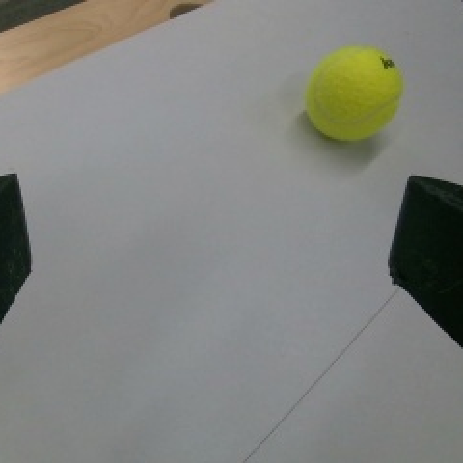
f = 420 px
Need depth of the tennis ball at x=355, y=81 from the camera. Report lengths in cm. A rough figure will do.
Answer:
About 28 cm.
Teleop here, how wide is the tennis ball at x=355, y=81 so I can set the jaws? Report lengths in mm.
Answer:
About 64 mm.
